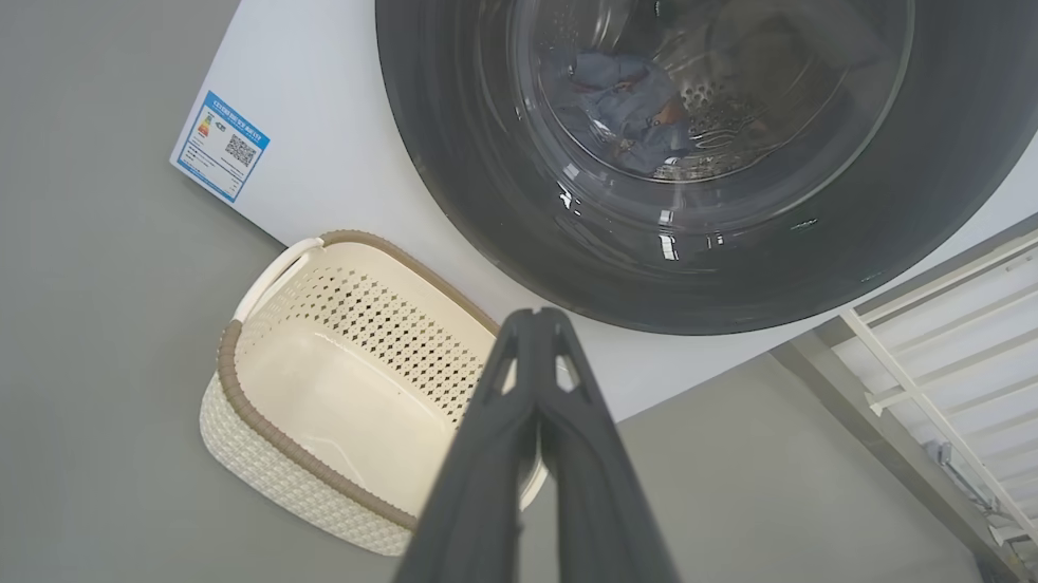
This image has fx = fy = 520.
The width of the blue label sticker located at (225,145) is 0.07 meters.
